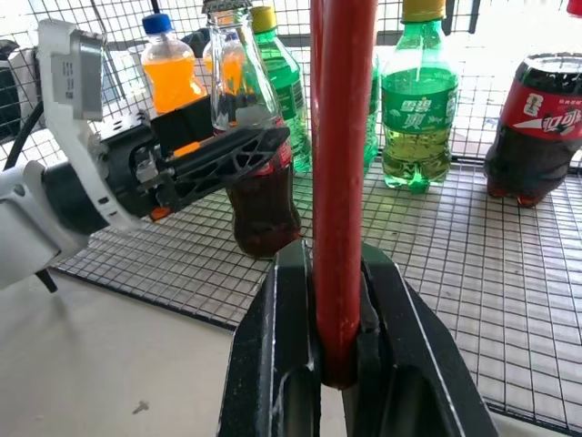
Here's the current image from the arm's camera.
Prompt: Please give distance of the spot at (353, 198) from the spot at (477, 340).
a: 64 millimeters
b: 340 millimeters
c: 195 millimeters
d: 112 millimeters
Response: c

Prompt: Please give distance of the spot at (50, 55) from the spot at (183, 115).
a: 190 millimeters
b: 99 millimeters
Response: b

Prompt: Please give distance of the spot at (86, 217) from the spot at (547, 314).
a: 551 millimeters
b: 2178 millimeters
c: 277 millimeters
d: 1096 millimeters
Response: c

